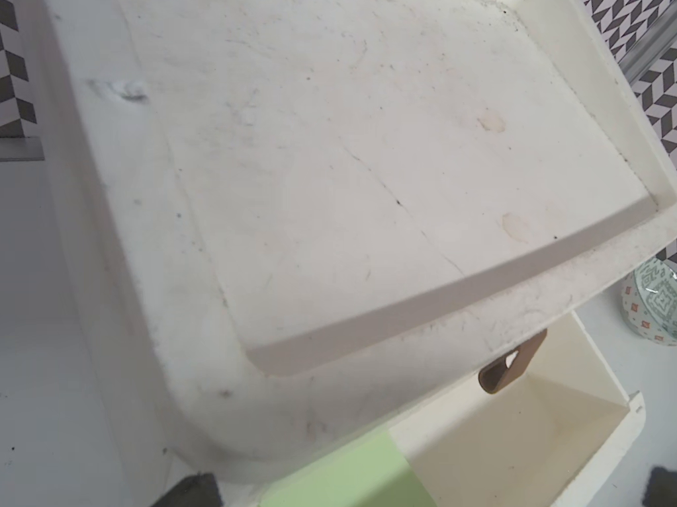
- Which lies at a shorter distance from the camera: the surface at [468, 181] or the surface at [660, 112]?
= surface at [468, 181]
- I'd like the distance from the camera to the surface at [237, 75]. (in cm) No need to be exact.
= 16
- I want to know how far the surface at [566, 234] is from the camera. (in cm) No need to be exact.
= 18
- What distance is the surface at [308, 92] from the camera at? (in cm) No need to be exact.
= 16
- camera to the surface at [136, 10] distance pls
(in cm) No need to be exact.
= 15
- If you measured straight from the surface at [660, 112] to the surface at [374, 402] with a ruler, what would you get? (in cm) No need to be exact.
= 73
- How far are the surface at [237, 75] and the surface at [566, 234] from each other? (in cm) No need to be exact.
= 14
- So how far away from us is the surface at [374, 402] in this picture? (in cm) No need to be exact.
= 11
